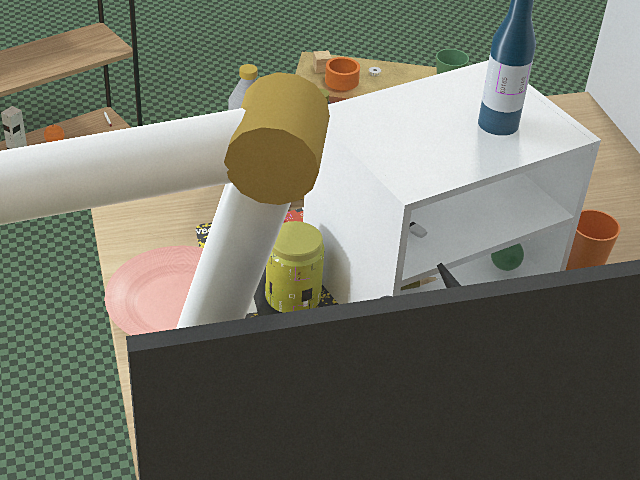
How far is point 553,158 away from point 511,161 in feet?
0.219

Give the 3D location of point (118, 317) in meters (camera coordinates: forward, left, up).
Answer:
(1.587, 0.302, -0.116)

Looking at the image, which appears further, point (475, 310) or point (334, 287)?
point (334, 287)

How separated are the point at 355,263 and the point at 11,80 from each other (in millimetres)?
1785

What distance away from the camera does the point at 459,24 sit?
13.390 ft

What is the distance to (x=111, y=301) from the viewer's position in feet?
5.286

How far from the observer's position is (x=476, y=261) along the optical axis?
173.9cm

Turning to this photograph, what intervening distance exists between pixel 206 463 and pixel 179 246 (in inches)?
27.25

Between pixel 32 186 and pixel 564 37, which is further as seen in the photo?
pixel 564 37

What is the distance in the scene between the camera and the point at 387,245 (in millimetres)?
1465

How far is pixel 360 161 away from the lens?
4.795ft

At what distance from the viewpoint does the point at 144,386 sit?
38.07 inches

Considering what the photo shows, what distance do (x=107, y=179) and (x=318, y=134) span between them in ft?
0.694

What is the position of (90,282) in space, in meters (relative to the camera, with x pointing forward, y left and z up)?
(2.869, 0.622, -0.115)

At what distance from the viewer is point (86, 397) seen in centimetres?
256.0

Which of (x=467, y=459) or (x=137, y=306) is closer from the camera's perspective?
(x=467, y=459)

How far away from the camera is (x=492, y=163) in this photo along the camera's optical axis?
1.474 m

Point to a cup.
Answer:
(598,242)
